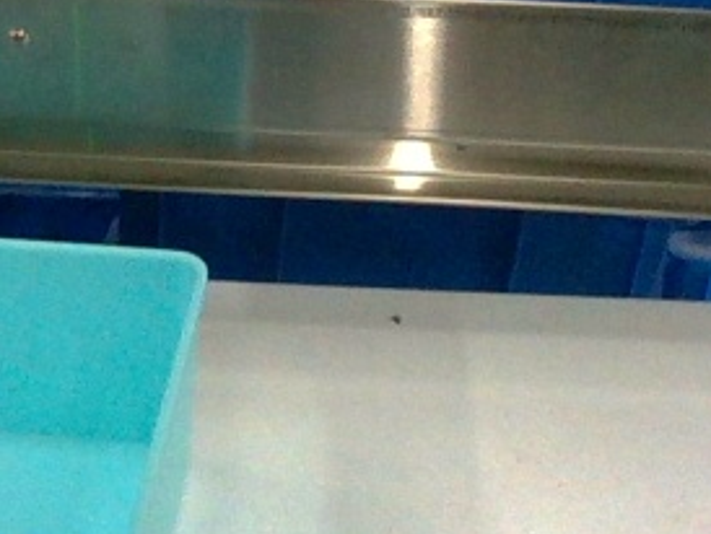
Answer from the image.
From the camera's point of view, is the spot at pixel (525, 89) more than 83 cm away? Yes or no?
Answer: no
Work out how far the spot at pixel (470, 325) is from the camera's viewpoint. Use cm. No need to be exact.
Answer: 55 cm
Is the spot at pixel (608, 384) or the spot at pixel (89, 483) the nearer one?
Answer: the spot at pixel (89, 483)
Distance from the spot at pixel (522, 452) to the spot at pixel (470, 325)? Use cm. No need to be exact.
Answer: 9 cm
